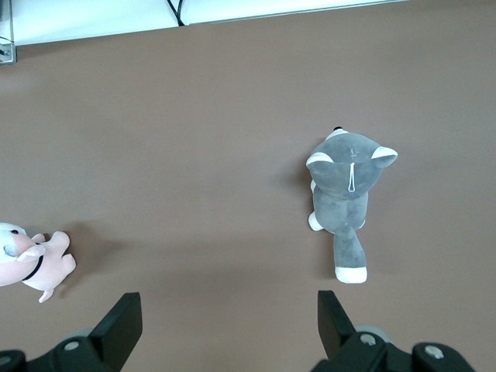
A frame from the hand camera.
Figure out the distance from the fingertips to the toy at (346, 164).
Around 35.8 centimeters
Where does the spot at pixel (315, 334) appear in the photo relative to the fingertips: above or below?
Below
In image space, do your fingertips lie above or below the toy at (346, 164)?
Below
